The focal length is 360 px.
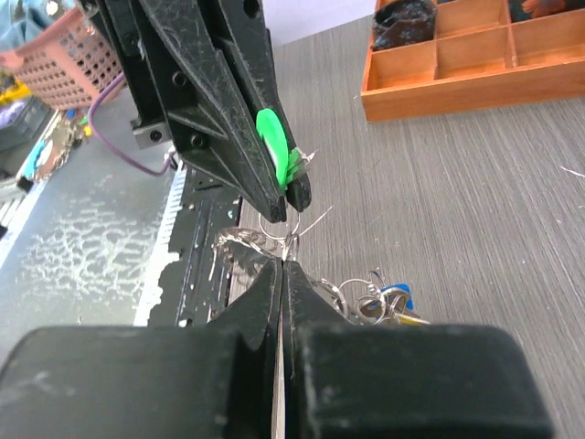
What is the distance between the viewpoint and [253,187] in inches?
5.51

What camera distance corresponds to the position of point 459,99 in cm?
43.1

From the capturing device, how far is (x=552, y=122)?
39.2 cm

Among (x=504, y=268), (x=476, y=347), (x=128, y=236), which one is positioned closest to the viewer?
(x=476, y=347)

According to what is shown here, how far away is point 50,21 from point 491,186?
34.35 inches

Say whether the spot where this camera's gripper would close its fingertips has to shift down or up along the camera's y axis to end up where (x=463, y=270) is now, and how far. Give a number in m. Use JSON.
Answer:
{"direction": "down", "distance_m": 0.027}

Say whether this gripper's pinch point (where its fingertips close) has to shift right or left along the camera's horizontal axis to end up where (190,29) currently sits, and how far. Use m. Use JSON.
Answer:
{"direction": "left", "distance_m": 0.034}

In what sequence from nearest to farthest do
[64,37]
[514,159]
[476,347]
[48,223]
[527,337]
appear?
[476,347]
[527,337]
[514,159]
[48,223]
[64,37]

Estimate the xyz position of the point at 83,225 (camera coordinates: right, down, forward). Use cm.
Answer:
(-34.2, 0.3, 59.8)

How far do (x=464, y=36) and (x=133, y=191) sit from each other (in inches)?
21.08

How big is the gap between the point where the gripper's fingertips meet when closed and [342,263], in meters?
0.250

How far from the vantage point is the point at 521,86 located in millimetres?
400

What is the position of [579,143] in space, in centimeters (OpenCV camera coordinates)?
(30.2, -8.3, 36.8)

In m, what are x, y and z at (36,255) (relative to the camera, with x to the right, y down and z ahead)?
(-0.424, 0.054, 0.599)

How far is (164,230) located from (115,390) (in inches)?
20.23

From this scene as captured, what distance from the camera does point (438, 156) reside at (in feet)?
1.383

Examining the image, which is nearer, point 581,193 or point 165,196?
point 581,193

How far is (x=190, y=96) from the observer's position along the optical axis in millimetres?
167

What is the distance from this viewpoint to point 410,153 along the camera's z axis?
0.439 m

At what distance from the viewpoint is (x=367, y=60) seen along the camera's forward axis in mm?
491

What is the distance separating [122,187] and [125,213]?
69 mm

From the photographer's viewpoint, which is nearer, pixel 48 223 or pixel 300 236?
pixel 300 236

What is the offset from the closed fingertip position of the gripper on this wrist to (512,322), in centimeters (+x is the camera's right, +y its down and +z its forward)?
(19.3, 6.6, 15.3)

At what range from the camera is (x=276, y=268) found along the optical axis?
0.131m

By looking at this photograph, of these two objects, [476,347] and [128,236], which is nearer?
[476,347]

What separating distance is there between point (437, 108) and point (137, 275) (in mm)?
450

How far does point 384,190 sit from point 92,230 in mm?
461
